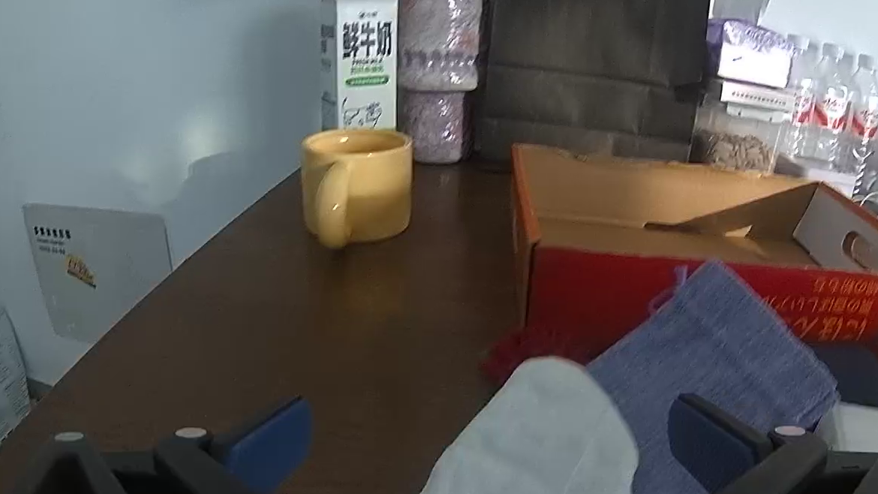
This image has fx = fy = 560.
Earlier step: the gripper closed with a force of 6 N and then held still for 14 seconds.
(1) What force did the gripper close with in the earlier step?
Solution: The gripper closed with a force of 6 N.
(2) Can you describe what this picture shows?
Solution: A two-fingered gripper is over a dark brown table with a yellow mug, a milk carton, an open red cardboard box, some pieces of fabric and clear bottles in the background.
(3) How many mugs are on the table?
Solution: There is one mug on the table.
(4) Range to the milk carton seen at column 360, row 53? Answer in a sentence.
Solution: Its depth is about 22.6 inches.
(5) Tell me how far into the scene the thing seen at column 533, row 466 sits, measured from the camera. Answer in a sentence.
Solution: It's roughly 8.3 inches from the lens.
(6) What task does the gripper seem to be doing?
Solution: Possibly handling cloths on a table
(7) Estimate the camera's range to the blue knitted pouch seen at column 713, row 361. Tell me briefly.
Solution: Roughly 8.5 inches from the viewpoint.
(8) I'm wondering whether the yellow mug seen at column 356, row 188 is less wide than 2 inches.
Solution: No.
